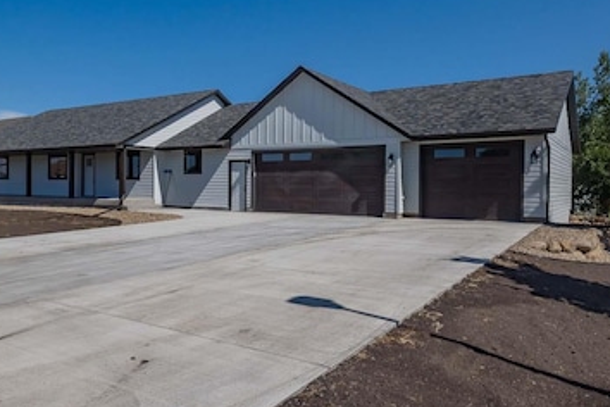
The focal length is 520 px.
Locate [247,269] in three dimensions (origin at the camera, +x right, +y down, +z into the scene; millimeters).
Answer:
(-984, 1098, 8614)

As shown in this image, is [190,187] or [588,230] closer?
[588,230]

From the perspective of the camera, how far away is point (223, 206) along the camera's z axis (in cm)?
2357

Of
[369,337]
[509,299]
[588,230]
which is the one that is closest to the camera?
[369,337]

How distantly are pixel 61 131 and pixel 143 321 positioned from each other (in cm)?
2652

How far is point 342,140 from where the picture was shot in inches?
814

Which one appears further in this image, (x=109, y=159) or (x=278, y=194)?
(x=109, y=159)

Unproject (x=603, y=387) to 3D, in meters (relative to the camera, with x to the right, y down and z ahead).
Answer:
(2.37, 1.47, 4.48)

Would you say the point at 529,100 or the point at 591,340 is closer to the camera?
the point at 591,340

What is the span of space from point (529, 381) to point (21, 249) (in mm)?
10124

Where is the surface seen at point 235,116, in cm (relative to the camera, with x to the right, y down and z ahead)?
(-364, -443, 2646)

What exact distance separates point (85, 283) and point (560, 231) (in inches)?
468

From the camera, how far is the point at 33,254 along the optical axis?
10040 millimetres

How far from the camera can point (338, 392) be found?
3941 millimetres

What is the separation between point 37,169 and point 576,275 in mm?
27525

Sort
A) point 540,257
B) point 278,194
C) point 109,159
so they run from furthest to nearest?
point 109,159 → point 278,194 → point 540,257

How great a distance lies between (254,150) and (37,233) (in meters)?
10.7

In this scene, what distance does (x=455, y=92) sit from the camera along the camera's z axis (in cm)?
2230

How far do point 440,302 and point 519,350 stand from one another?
4.77 feet

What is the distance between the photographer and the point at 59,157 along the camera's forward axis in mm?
27421

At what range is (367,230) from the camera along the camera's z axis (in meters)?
15.1

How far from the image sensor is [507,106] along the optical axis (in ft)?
64.3

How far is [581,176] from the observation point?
25144 mm
